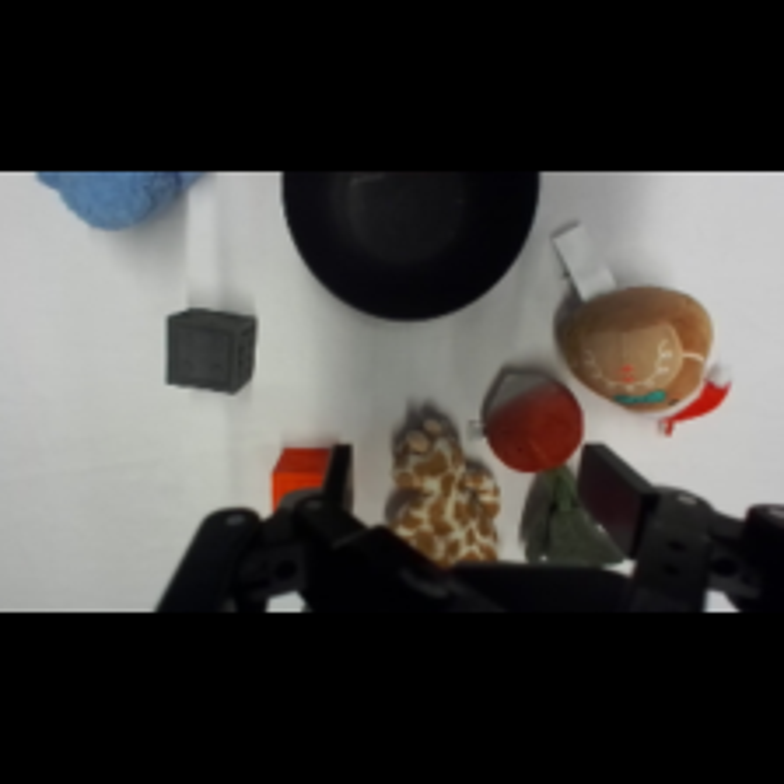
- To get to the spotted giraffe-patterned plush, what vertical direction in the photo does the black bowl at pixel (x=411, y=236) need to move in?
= down
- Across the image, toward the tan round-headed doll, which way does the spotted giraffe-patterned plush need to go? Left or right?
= right
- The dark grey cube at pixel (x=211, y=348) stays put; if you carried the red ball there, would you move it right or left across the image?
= left
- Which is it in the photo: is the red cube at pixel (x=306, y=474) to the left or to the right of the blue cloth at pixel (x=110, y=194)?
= right
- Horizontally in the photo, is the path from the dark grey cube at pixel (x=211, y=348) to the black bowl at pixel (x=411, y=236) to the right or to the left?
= right
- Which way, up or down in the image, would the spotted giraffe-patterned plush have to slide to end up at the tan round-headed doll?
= up
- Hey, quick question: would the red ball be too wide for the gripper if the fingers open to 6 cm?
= Yes.
